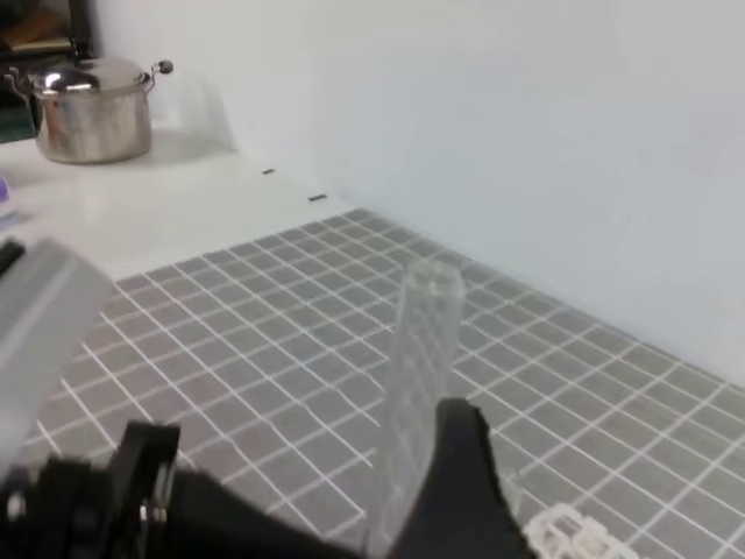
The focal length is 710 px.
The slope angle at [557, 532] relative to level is 0°.
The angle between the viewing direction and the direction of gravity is 63°.
